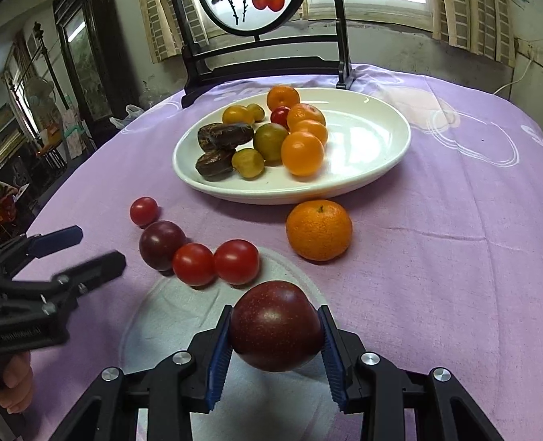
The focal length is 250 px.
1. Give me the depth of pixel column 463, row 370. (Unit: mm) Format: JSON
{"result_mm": 91}
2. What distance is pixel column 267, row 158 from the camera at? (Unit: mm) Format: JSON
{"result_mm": 229}
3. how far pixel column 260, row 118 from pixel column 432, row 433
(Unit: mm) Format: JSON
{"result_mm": 350}
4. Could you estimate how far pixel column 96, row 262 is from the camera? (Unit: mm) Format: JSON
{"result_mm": 120}
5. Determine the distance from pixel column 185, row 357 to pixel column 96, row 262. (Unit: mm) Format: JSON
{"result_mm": 93}
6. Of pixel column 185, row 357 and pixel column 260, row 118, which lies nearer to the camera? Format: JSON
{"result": "pixel column 185, row 357"}
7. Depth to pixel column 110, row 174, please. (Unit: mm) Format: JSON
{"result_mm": 330}
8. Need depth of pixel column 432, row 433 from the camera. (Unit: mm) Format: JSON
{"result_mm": 38}
